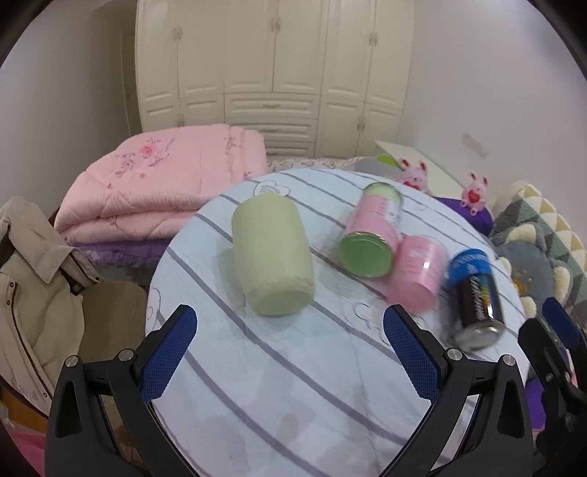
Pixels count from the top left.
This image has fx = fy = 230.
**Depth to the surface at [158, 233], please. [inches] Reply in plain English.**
The surface at [158, 233] appears at a camera distance of 28.6 inches.

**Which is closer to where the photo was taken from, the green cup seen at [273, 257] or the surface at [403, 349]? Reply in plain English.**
Out of the green cup seen at [273, 257] and the surface at [403, 349], closest to the camera is the surface at [403, 349].

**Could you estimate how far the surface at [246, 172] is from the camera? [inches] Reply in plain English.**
The distance from the camera to the surface at [246, 172] is 37.0 inches.

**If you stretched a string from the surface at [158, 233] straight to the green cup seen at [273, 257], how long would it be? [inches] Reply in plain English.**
The 3D distance between the surface at [158, 233] and the green cup seen at [273, 257] comes to 27.8 inches.

